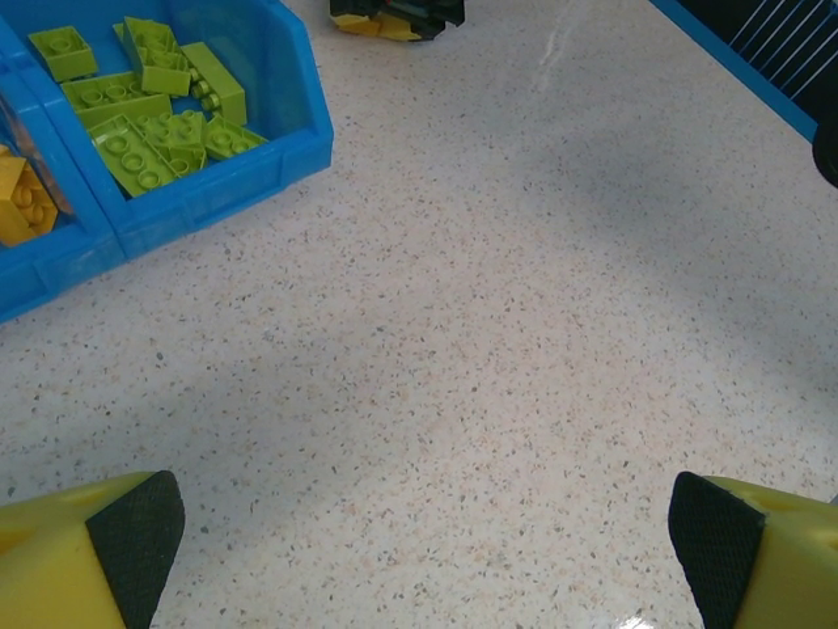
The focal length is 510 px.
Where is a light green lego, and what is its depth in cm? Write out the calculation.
Location: (219, 92)
Endpoints: (182, 49), (244, 123)
Size in the image = sqrt((244 - 182)^2 + (123 - 49)^2) = 97 px
True size: about 7.2 cm
Depth = focal length * true size / size in the image = 510 * 7.2 / 97 = 37.9 cm
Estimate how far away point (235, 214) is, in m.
0.346
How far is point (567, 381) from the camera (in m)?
0.355
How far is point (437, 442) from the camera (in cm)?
31.4
